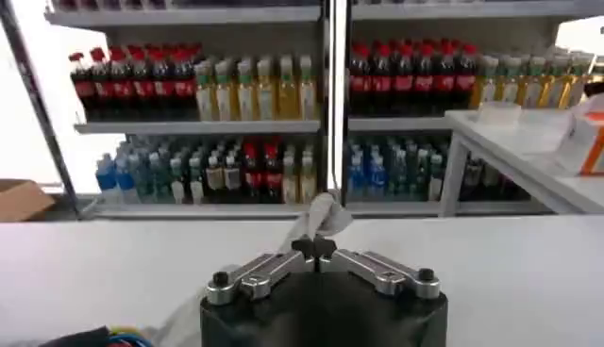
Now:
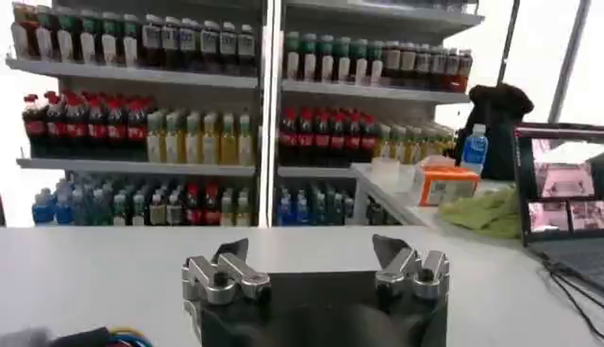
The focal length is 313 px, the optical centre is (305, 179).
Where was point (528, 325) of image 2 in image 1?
out of view
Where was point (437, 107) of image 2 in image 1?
[562, 25]
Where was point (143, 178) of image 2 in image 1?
[199, 138]
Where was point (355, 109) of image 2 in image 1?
[446, 39]
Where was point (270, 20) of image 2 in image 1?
out of view
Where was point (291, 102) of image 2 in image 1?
[362, 35]
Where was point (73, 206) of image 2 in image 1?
[132, 172]
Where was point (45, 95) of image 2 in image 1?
[91, 52]
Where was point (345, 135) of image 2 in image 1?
[435, 74]
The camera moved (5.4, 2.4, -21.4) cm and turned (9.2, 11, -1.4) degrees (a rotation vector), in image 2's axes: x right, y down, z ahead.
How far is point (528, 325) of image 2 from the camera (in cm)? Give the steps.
Match in image 1: out of view, so can't triangulate
Depth ≈ 38.5 cm
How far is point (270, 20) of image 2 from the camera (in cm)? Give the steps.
Match in image 1: out of view, so can't triangulate
Depth ≈ 108.7 cm
